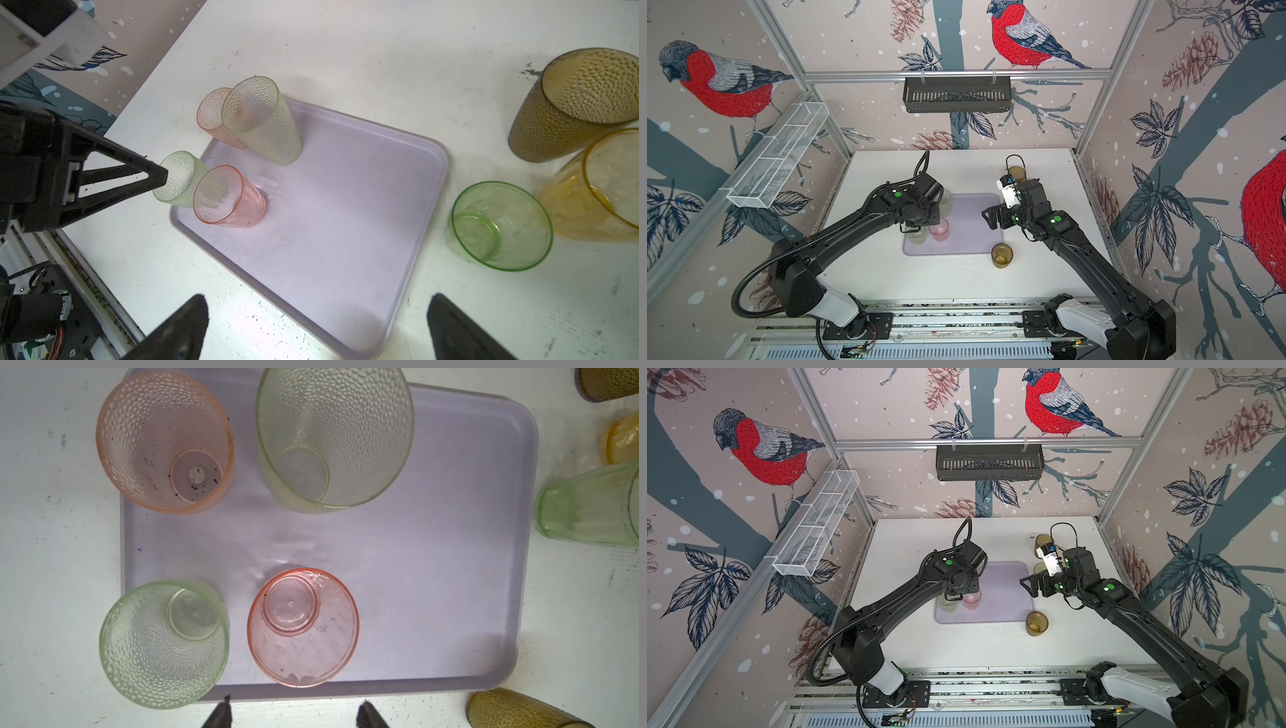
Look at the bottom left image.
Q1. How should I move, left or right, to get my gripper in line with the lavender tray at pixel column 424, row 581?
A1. Right.

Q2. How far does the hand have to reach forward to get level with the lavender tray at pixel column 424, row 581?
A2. The lavender tray at pixel column 424, row 581 is 0.163 meters ahead.

